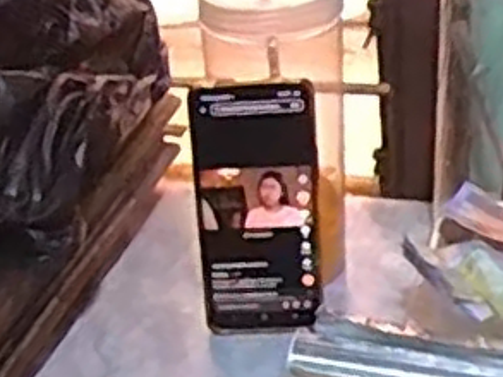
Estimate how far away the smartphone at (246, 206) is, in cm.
62.6
